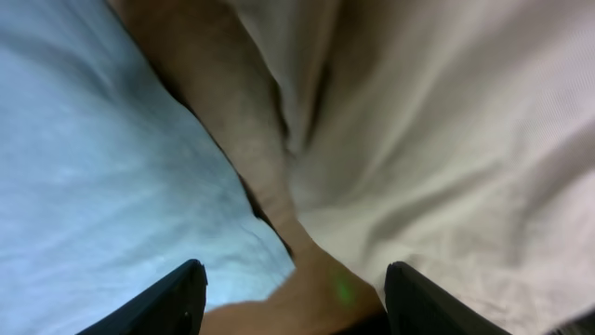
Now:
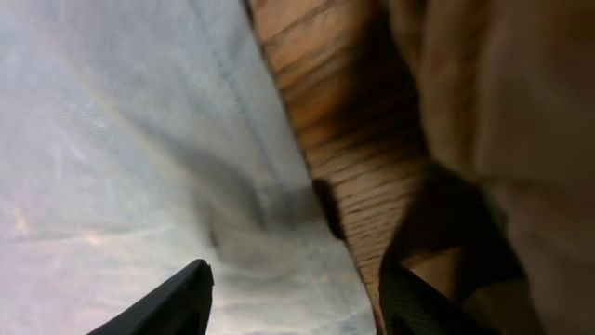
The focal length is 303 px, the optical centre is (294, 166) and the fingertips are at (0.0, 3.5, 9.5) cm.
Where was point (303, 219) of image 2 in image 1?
[145, 84]
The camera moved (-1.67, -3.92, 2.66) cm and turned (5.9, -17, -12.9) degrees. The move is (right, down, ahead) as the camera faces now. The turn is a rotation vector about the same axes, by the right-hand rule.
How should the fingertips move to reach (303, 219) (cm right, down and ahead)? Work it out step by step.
Match in image 1: (145, 84)
Lens distortion: small
Without the rotation = (145, 84) rotated by (-5.9, 17, 12.9) degrees = (262, 104)
Shift in y = 104 - 219 = -115 px
Pixels from centre = 104 - 166 = -62 px
Depth = (focal length * move down - pixels from centre * move ahead) / shift = (303 * (-3.92) - (-62) * 2.66) / (-115) = (-1187.76 - (-164.92)) / (-115) = -1022.84 / (-115) = 8.9 cm
Right of the camera = (x - centre x) * depth / focal length = (303 - 294) * 8.9 / 303 = 0.3 cm
Down from the camera = (y - centre y) * depth / focal length = (219 - 166) * 8.9 / 303 = 1.6 cm
Offset = (right, down, depth) - fingertips = (0.3, 1.6, 8.9) - (0.0, 3.5, 9.5) = (0.3, -1.9, -0.6) cm
Between the fingers? no
